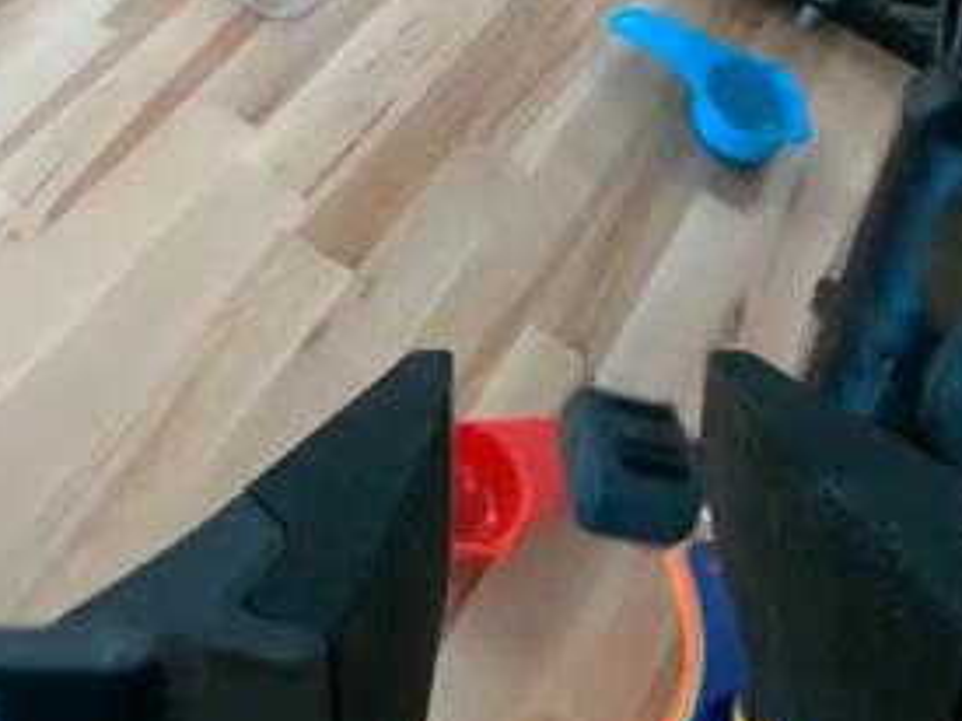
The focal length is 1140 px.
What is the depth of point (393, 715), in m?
0.07
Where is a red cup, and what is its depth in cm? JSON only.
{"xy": [508, 491], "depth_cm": 51.5}
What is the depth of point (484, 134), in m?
0.66
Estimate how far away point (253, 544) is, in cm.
6.7
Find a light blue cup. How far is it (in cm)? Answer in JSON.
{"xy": [750, 110], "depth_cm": 69.1}
